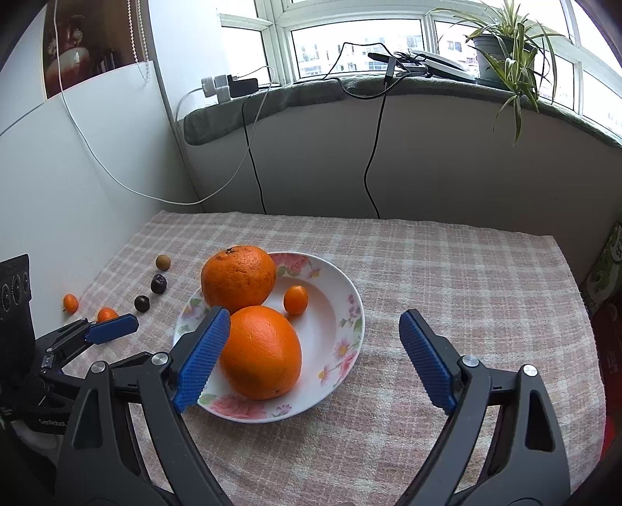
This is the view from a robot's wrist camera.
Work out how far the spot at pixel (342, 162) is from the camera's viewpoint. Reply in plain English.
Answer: 41cm, roughly.
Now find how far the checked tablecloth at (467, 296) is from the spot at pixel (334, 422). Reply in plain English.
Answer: It comes to 18cm.
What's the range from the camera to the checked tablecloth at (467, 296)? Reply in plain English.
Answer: It's 21cm away.
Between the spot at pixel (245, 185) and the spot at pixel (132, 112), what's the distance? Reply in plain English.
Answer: Roughly 35cm.
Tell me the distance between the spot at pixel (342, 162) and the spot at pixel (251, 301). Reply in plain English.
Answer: It's about 31cm.
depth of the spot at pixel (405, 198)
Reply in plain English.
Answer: That's 41cm.
